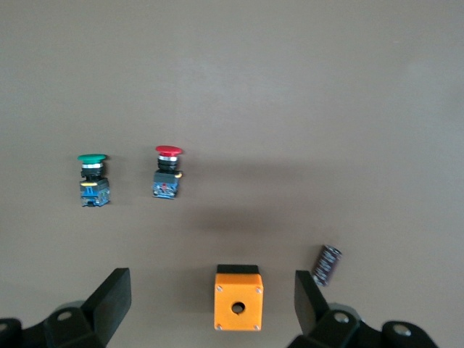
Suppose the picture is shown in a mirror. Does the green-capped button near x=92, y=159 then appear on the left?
no
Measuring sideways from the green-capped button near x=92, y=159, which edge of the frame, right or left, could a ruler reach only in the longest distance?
right
